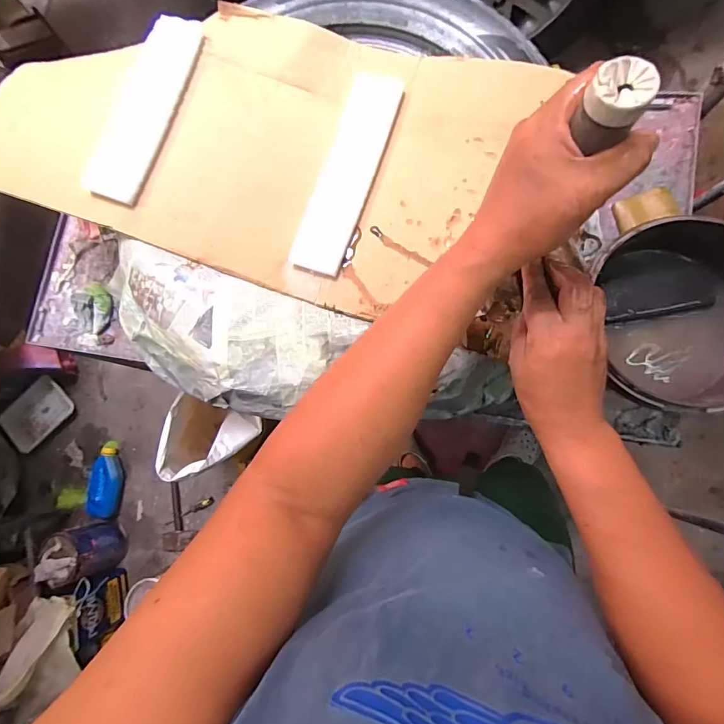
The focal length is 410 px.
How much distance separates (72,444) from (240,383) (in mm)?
1439

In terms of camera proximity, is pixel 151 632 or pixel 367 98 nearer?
pixel 151 632

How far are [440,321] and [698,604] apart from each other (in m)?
0.274

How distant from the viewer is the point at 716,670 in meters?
0.285

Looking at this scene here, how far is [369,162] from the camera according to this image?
1.910 feet

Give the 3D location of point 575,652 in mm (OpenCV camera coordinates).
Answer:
(149, 203, 291)

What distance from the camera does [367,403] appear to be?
0.296 meters

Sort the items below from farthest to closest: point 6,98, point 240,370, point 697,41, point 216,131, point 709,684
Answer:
1. point 697,41
2. point 6,98
3. point 216,131
4. point 240,370
5. point 709,684

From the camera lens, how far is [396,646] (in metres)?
0.239

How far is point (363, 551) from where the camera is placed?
37.8 centimetres

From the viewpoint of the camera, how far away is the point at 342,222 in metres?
0.575

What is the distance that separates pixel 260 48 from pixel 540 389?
2.043ft

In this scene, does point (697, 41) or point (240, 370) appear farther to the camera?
point (697, 41)

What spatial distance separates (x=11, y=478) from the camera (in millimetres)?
1492

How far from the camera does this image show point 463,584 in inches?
12.30

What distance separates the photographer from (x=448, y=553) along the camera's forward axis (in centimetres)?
34.3

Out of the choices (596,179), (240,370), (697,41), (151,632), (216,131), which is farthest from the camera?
(697,41)

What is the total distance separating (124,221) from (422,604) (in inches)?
23.57

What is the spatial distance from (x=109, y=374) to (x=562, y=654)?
170.6 cm

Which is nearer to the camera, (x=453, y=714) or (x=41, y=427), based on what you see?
(x=453, y=714)

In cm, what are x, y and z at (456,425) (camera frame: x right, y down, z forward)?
(31.5, 21.0, 137.1)

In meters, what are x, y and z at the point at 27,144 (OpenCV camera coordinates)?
(-0.580, -0.377, 0.691)

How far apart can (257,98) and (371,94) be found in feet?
0.563
